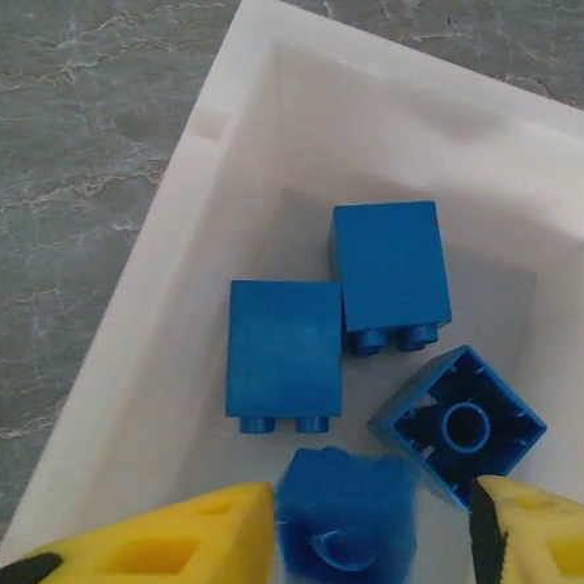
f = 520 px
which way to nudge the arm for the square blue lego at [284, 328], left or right The answer is left.
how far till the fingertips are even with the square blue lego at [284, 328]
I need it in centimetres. The square blue lego at [284, 328] is 5.9 cm ahead.
